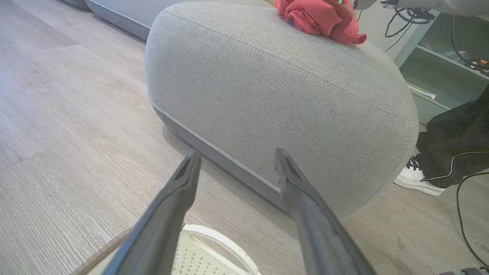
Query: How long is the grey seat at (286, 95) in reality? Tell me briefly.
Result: Best guess, 530 mm.
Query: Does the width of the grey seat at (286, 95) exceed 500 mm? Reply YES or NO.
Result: NO
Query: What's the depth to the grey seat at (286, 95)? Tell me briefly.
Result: Somewhere near 283 mm.
